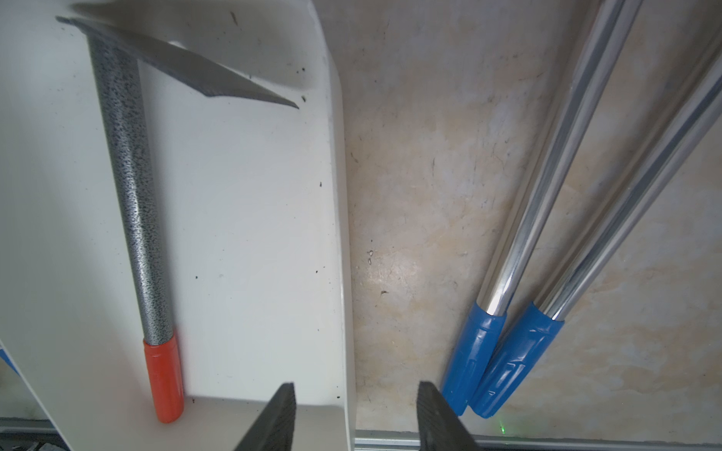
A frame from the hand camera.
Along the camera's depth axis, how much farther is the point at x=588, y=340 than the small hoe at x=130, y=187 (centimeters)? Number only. 4.8
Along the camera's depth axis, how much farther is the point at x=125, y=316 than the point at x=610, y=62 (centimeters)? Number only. 10.1
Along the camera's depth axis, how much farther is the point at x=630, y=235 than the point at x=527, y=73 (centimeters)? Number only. 2.5
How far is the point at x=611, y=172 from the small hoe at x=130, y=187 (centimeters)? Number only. 32.6
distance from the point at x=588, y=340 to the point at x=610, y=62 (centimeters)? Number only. 20.0
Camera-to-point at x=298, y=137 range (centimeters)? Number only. 18.6
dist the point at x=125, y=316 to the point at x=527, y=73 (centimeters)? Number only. 38.0
